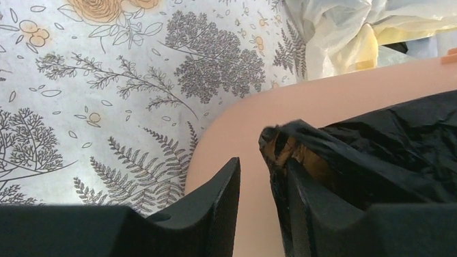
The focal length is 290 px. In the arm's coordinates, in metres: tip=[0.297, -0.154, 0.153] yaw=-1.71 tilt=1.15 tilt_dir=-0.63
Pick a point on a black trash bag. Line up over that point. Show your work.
Black trash bag: pixel (455, 147)
Where the gripper would land: (264, 160)
Error right in the picture ≈ 0.015 m
Error up in the picture ≈ 0.007 m
Picture right, in the arm's axes = (cos(yaw), sin(yaw)) = (cos(-1.71), sin(-1.71)) = (-0.139, -0.990)
Picture up, in the arm's axes = (-sin(yaw), cos(yaw)) = (0.990, -0.139)
Move = error right * picture right + error up * picture up = 0.015 * (-0.139, -0.990) + 0.007 * (0.990, -0.139) = (0.005, -0.016) m
New position = tip + move = (0.297, -0.154) + (0.005, -0.016) = (0.302, -0.170) m
Length of the move = sqrt(0.005^2 + (-0.016)^2) = 0.017 m
Lined up already (within 0.02 m)? 0.017 < 0.02, so yes
